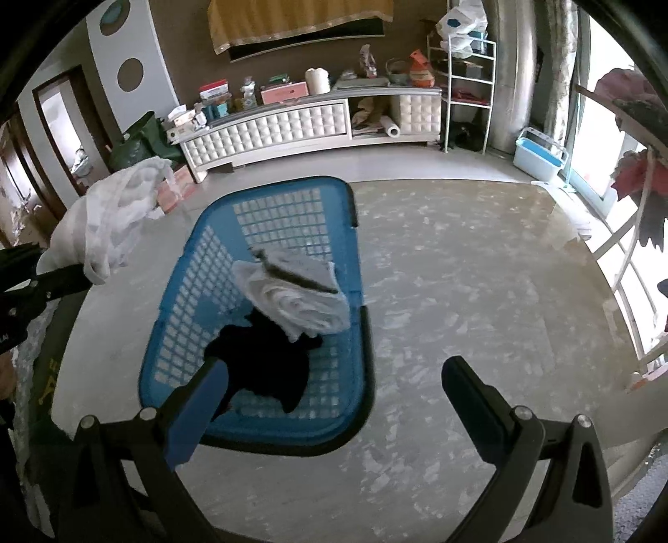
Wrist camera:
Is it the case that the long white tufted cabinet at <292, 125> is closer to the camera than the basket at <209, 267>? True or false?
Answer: False.
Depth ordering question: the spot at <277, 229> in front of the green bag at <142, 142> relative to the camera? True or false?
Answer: True.
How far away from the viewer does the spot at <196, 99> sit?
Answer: Roughly 1.256 meters.
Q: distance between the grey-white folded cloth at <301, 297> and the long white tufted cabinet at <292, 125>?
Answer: Roughly 1.437 meters.
